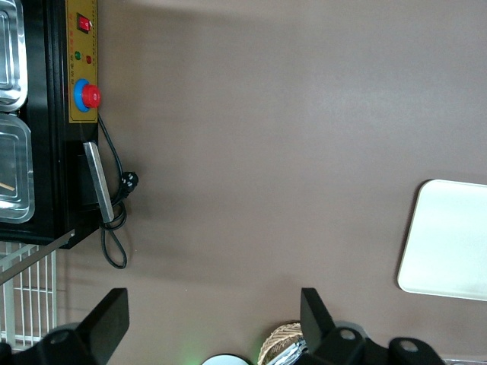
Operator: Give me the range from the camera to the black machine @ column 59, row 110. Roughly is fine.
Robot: 18 in
